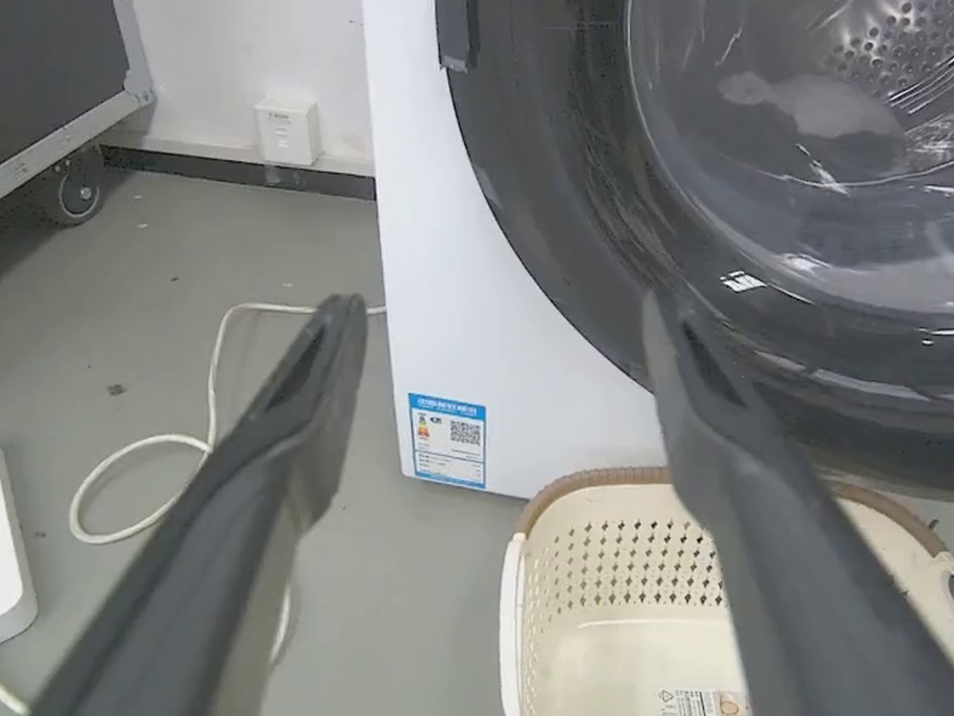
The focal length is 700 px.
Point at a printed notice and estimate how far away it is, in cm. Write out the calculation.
Position in the image: (443, 420)
Opposite edges: (412, 440), (485, 442)
Size in the image = √((485 − 412)² + (442 − 440)²) = 73 px
Actual size ≈ 6.7 cm
Depth = focal length × actual size ÷ size in the image = 700 × 6.7 ÷ 73 = 64.2 cm
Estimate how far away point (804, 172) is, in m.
0.45
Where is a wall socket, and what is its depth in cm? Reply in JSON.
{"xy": [284, 117], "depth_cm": 110.7}
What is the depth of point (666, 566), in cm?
56.2
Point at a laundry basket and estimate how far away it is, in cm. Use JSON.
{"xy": [627, 706], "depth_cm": 52.1}
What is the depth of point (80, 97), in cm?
100.2
